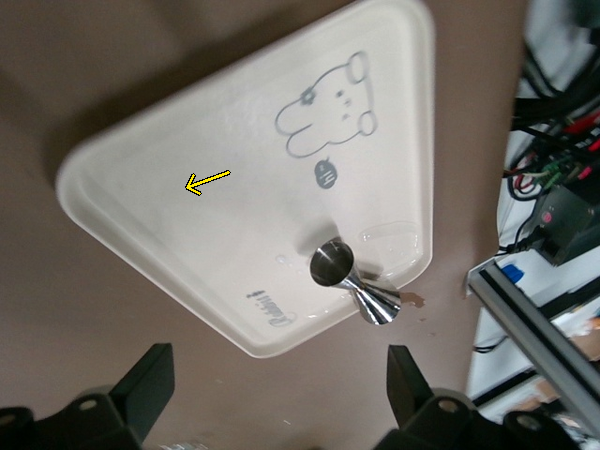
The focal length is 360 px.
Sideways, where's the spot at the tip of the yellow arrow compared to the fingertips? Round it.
6 cm to the left
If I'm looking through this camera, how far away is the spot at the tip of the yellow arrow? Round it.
22 cm
